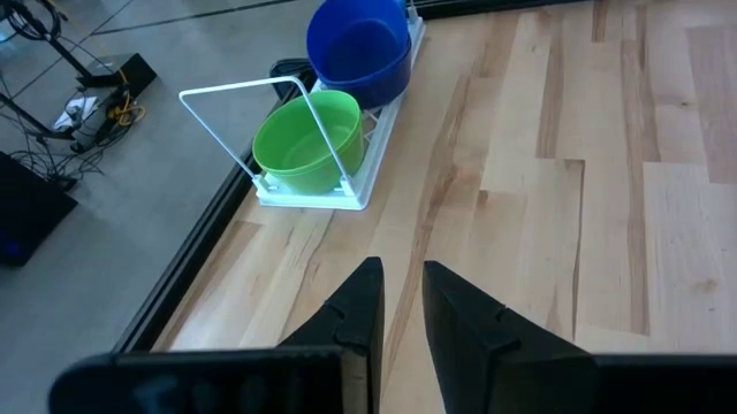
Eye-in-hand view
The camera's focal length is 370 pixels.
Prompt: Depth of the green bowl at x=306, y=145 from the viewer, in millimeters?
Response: 447mm

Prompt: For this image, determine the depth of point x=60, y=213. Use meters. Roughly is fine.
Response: 2.12m

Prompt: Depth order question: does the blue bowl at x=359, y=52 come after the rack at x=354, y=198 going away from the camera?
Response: yes

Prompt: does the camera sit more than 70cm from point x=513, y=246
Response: no

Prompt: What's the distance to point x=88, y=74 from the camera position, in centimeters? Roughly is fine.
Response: 272cm

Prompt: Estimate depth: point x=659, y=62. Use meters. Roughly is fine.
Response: 0.38m

